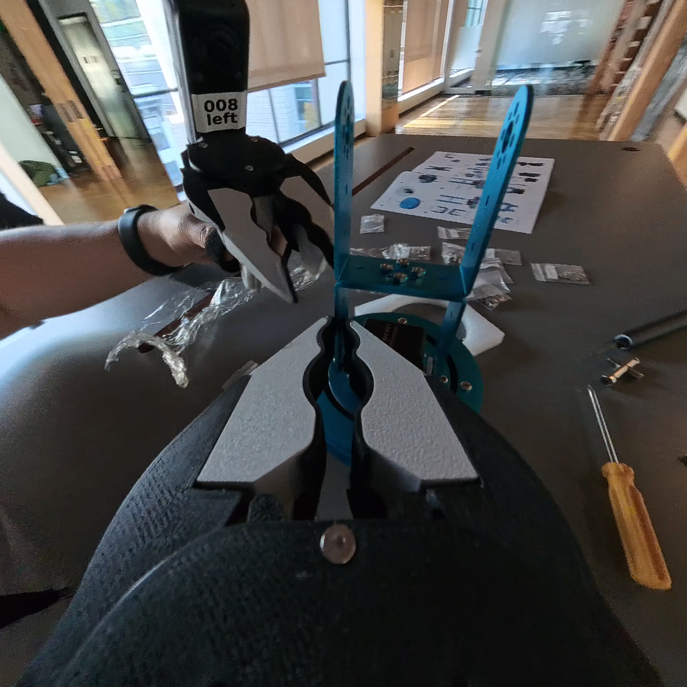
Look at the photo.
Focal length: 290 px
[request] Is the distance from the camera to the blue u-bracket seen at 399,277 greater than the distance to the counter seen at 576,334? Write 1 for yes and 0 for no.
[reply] 0
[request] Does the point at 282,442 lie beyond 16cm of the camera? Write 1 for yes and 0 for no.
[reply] 0
